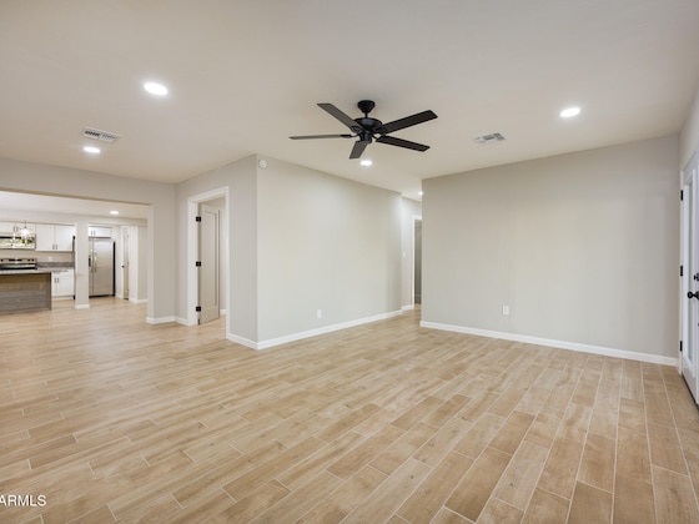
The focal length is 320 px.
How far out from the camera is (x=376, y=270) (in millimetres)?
6358

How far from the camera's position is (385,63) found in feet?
7.58

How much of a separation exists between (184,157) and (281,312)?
8.55ft

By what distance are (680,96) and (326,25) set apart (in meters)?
3.12

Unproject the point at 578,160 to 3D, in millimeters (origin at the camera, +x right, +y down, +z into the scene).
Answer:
(3041, -1346, 4176)

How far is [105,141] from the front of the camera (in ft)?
12.9

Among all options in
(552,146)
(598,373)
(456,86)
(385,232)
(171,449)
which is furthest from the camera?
(385,232)

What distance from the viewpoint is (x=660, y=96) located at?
8.92 feet

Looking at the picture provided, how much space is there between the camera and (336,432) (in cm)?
230

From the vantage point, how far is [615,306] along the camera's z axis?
392 cm

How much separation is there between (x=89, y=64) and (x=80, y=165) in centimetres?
347

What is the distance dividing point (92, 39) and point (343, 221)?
13.0ft

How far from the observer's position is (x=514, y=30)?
6.44 feet

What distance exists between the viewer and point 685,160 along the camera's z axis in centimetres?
314

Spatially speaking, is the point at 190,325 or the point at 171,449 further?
the point at 190,325

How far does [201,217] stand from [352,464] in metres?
5.40

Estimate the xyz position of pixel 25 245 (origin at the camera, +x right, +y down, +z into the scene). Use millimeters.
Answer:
(-8836, -457, 9058)

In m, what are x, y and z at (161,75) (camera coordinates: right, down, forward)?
(-1.45, -1.44, 2.53)

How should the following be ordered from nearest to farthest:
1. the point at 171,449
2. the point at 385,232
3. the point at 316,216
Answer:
the point at 171,449 → the point at 316,216 → the point at 385,232

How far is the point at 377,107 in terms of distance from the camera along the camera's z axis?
297cm

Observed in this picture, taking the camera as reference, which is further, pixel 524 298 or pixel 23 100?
pixel 524 298

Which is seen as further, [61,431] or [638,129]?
[638,129]

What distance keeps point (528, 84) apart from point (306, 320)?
158 inches
